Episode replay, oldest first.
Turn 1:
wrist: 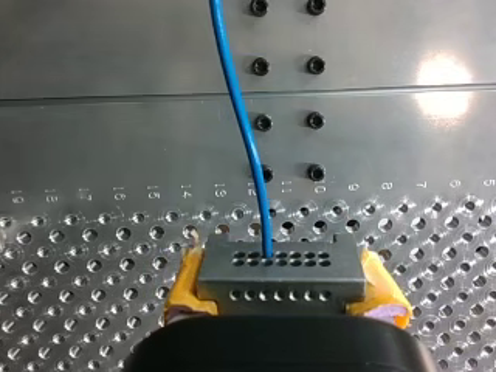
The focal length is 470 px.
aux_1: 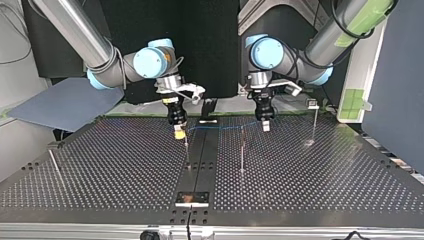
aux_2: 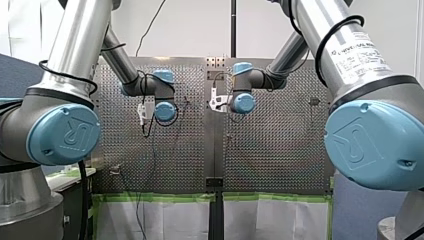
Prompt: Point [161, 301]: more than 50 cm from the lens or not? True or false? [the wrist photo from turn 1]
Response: False

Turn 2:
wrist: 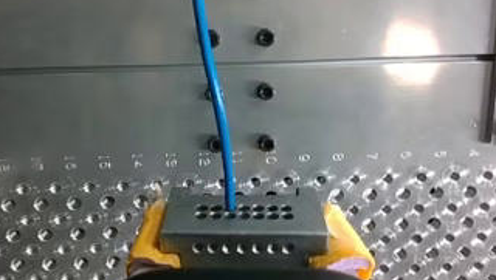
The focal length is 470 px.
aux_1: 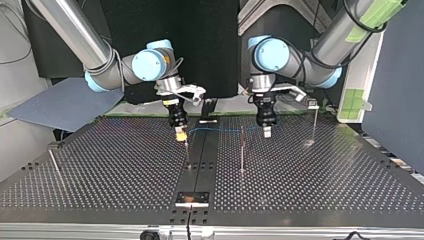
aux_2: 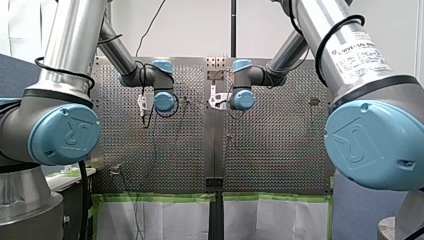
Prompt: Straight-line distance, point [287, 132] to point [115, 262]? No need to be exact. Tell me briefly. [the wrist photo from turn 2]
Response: The distance of point [287, 132] from point [115, 262] is about 14 cm.

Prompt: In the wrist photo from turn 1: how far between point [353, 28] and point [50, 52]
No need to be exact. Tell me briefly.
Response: The Euclidean distance from point [353, 28] to point [50, 52] measures 17 cm.

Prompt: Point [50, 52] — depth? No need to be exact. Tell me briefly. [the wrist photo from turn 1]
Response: In camera coordinates, point [50, 52] has a depth of 26 cm.

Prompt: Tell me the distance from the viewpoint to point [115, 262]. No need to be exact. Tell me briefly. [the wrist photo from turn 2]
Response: From where the picture was taken, point [115, 262] is about 29 cm away.

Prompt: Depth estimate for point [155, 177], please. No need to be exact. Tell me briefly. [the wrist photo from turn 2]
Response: From where the picture was taken, point [155, 177] is about 28 cm away.

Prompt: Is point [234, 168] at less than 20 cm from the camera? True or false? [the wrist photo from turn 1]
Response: False

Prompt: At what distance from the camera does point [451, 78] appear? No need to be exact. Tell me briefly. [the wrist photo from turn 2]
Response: Seen from the camera, point [451, 78] lies at a depth of 27 cm.

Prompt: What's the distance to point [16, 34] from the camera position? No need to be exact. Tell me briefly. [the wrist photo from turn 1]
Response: Looking through the camera, point [16, 34] is about 26 cm away.

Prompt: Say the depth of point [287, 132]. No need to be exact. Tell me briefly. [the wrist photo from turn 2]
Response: The z-distance from the camera to point [287, 132] is 28 cm.

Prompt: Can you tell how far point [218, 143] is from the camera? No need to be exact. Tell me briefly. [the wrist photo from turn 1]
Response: Point [218, 143] appears at a camera distance of 27 cm.

